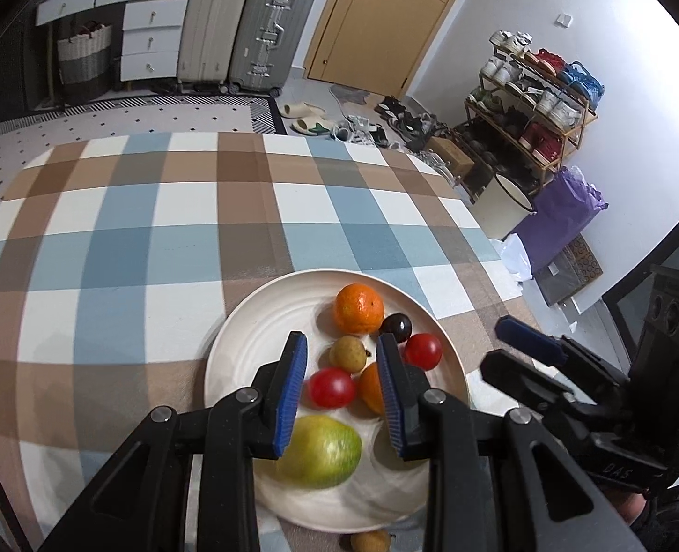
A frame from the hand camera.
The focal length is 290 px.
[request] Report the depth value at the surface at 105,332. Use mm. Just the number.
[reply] 190
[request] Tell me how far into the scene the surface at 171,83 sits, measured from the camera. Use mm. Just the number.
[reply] 1389
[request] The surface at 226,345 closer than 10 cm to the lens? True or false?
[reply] False
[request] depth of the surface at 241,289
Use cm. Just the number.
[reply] 26.9
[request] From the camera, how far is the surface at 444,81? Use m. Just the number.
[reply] 2.131
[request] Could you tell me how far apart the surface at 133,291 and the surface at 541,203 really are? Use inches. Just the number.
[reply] 68.8
